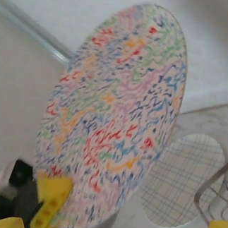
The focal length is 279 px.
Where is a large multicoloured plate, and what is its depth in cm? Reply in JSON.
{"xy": [114, 109], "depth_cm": 28.1}
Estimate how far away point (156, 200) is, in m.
0.699
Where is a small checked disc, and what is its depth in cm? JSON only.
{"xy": [181, 180], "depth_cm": 67.0}
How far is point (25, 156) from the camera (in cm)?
76.3
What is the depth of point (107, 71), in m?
0.320
